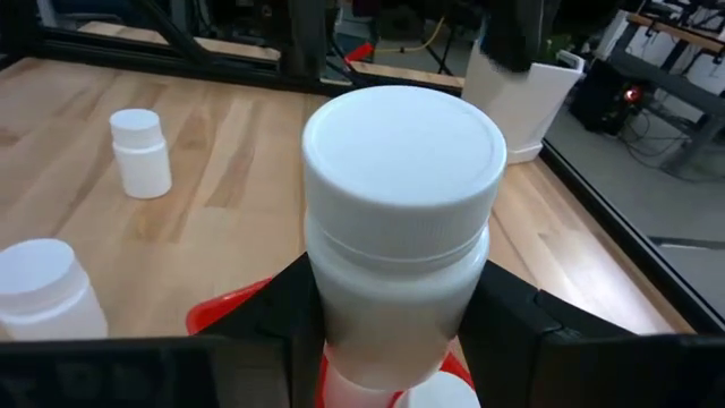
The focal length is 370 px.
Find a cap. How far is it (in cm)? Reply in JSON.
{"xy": [403, 146], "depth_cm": 6.0}
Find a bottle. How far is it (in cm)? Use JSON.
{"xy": [139, 143], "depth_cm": 29.7}
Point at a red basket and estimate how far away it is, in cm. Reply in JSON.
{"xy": [210, 311], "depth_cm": 19.4}
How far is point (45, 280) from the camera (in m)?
0.176
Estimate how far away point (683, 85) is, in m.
2.633
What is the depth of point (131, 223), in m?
0.303
